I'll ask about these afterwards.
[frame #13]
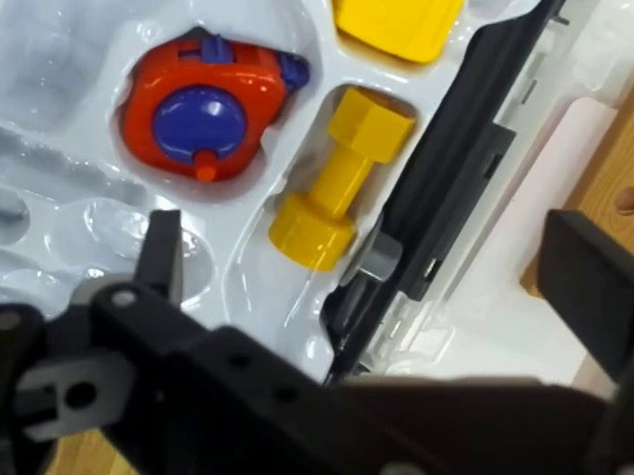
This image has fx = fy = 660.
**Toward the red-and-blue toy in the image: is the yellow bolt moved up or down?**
up

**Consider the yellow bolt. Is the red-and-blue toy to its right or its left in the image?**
left

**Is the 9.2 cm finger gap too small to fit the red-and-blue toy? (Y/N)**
N

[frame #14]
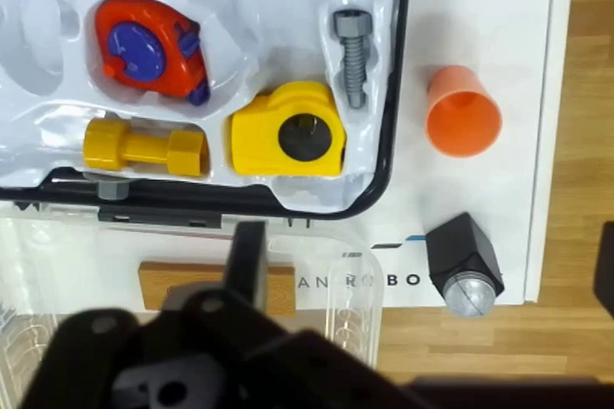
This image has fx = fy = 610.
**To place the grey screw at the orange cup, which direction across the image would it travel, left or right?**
right

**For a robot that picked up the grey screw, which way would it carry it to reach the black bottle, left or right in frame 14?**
right

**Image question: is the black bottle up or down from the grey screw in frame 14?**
down

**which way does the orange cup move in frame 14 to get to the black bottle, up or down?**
down

